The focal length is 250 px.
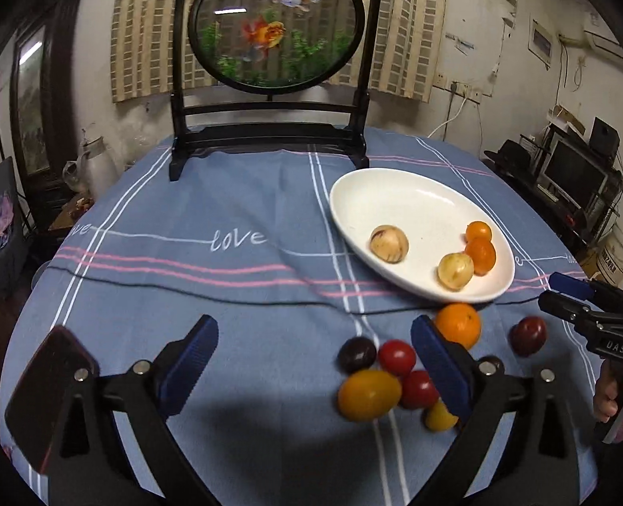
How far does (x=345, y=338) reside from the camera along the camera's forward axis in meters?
0.186

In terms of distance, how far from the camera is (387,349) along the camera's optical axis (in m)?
0.163

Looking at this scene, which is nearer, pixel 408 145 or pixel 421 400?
pixel 421 400

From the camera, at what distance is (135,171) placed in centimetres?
34.3

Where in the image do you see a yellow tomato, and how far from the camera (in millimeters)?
[370,394], 127 millimeters

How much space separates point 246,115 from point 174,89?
70.8cm

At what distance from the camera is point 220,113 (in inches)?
35.67

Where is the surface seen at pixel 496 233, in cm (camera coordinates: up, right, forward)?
(2.6, 26.6, 27.9)

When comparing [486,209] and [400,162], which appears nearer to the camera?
[486,209]

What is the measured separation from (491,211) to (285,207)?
14.39 inches

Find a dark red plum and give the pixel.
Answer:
[528,336]

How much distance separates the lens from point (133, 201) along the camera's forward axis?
284mm

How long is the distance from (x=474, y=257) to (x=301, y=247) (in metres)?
0.197

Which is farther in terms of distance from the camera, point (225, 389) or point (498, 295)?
point (498, 295)

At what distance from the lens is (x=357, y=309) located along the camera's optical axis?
0.211 meters

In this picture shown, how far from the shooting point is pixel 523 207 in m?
0.399

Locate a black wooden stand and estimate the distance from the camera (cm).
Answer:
(270, 133), 41.1 cm

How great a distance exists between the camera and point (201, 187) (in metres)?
0.331

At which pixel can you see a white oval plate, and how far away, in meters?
(394, 201), 0.333 meters

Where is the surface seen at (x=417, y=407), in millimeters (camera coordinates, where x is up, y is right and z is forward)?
(-109, 74, 137)

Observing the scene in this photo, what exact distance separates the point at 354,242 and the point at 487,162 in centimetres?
141.8
